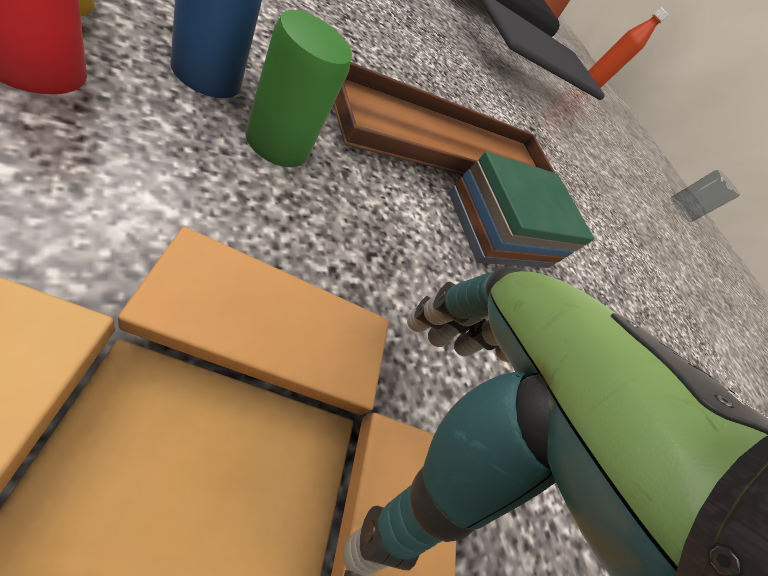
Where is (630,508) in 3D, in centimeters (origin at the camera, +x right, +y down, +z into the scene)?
(4.2, 3.7, 6.3)

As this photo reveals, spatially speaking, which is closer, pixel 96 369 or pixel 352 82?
pixel 96 369

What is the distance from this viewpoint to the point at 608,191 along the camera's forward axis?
2.188 feet

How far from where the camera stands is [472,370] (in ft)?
0.955

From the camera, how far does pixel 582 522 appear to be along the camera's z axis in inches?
2.82

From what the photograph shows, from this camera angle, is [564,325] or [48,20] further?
[48,20]

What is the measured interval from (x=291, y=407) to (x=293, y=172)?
184 mm

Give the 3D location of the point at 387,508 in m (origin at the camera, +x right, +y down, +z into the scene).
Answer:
(0.001, 0.077, 0.129)

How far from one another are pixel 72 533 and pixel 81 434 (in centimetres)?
3.6

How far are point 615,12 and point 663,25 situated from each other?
0.213m

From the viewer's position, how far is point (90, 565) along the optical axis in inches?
5.47

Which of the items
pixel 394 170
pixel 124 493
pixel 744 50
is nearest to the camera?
pixel 124 493

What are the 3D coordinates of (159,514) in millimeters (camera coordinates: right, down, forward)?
(-94, 95, 156)

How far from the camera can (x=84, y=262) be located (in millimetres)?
191

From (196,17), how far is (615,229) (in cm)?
61.2

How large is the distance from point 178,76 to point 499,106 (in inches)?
19.01

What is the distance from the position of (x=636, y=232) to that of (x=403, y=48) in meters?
0.487

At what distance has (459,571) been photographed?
0.212 m

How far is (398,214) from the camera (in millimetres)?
337

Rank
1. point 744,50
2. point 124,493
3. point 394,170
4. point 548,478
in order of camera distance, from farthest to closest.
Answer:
point 744,50 > point 394,170 > point 124,493 > point 548,478

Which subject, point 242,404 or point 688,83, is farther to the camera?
point 688,83

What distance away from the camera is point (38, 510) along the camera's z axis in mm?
139

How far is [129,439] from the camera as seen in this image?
162 mm
